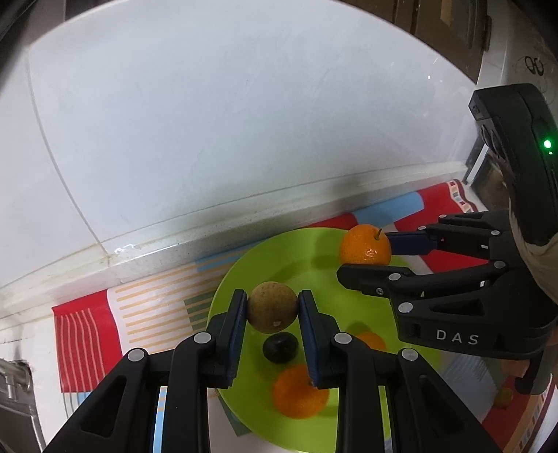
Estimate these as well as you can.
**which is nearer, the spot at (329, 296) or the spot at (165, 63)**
the spot at (165, 63)

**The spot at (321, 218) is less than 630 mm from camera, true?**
yes

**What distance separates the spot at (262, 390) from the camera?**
132 mm

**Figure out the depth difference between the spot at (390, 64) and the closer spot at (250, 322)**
55 mm

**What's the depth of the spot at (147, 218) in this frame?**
169 mm

